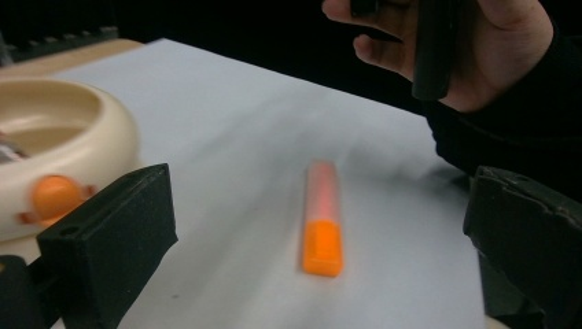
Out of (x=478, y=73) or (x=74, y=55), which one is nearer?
(x=478, y=73)

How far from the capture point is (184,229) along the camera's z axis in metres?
0.217

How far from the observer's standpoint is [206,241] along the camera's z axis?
0.212 metres

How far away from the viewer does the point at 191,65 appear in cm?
44.8

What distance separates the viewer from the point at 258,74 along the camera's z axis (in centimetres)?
45.8

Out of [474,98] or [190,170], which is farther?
[190,170]

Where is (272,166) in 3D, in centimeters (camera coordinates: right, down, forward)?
(-1.8, 0.2, 28.8)

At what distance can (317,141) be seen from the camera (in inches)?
13.17

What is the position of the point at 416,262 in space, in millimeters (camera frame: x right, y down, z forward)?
(95, 74, 224)

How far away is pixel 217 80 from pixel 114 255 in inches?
15.41

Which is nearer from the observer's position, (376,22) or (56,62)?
(376,22)

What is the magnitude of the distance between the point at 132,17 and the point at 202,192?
1.323m

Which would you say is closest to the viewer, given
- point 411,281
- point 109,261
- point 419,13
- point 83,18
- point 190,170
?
point 109,261

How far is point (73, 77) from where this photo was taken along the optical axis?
368mm

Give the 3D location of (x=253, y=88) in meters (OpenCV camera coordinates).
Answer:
(-0.053, -0.107, 0.418)

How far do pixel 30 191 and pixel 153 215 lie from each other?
7.0 centimetres

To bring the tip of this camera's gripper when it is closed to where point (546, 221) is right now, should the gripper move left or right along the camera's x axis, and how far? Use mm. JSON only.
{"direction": "right", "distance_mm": 45}

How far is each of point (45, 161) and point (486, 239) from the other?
153mm

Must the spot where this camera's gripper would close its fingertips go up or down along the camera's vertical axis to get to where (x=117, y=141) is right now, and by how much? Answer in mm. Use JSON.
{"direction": "up", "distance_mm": 18}

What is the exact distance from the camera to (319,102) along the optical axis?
0.414 meters

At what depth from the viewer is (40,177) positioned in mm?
111

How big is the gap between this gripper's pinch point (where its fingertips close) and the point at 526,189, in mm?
64

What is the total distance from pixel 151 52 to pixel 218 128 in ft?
0.783

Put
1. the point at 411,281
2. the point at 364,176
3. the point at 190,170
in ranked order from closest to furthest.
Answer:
the point at 411,281
the point at 190,170
the point at 364,176

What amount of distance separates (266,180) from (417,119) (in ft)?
0.842

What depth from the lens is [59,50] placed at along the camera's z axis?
5.997 ft

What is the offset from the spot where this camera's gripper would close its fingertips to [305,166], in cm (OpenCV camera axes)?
(0.5, -0.6, 18.2)
